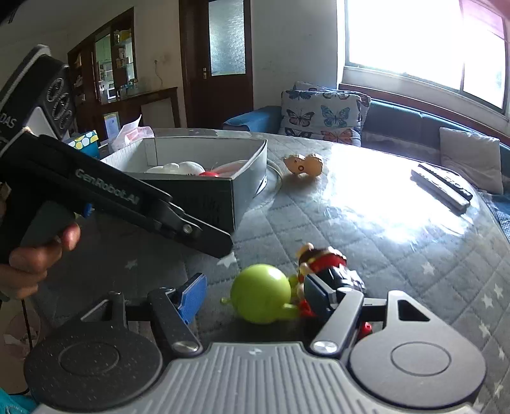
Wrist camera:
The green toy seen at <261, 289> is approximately 5.9 centimetres in width.
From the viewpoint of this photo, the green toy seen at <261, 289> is 17.9 centimetres away.
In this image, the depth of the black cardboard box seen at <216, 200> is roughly 27.6 centimetres.
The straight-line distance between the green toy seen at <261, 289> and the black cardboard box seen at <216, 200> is 13.4 centimetres.
